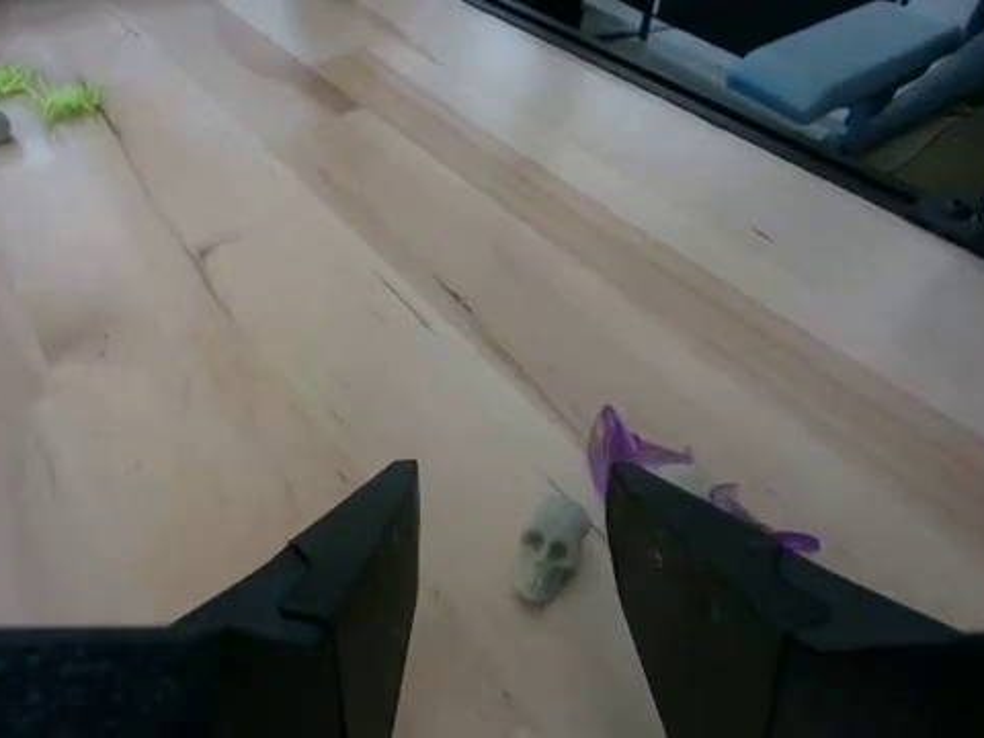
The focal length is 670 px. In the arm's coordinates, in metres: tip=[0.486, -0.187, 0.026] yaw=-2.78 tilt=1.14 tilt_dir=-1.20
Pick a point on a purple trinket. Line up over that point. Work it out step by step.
Purple trinket: pixel (638, 445)
Going straight down, the gripper lands at: (510, 565)
Error right in the image ≈ 0.029 m
Error up in the image ≈ 0.025 m
Image right, in the arm's axes = (cos(yaw), sin(yaw)) = (cos(-2.78), sin(-2.78)) = (-0.935, -0.354)
Image up, in the arm's axes = (-sin(yaw), cos(yaw)) = (0.354, -0.935)
Move = error right · image right + error up · image up = 0.029 · (-0.935, -0.354) + 0.025 · (0.354, -0.935) = (-0.018, -0.034) m
Target = tip + move = (0.486, -0.187) + (-0.018, -0.034) = (0.468, -0.221) m
Length of the move = √((-0.018)² + (-0.034)²) = 0.038 m
Lined up before moving (within 0.02 m)? 0.038 ≥ 0.02, so no
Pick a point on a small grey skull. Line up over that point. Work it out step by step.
Small grey skull: pixel (550, 548)
Going straight down, the gripper lands at: (510, 565)
Error right in the image ≈ 0.008 m
Error up in the image ≈ 0.000 m
Image right, in the arm's axes = (cos(yaw), sin(yaw)) = (cos(-2.78), sin(-2.78)) = (-0.935, -0.354)
Image up, in the arm's axes = (-sin(yaw), cos(yaw)) = (0.354, -0.935)
Move = error right · image right + error up · image up = 0.008 · (-0.935, -0.354) + 0.000 · (0.354, -0.935) = (-0.007, -0.003) m
Target = tip + move = (0.486, -0.187) + (-0.007, -0.003) = (0.479, -0.190) m
Length of the move = √((-0.007)² + (-0.003)²) = 0.008 m
Lined up before moving (within 0.02 m)? 0.008 < 0.02, so yes
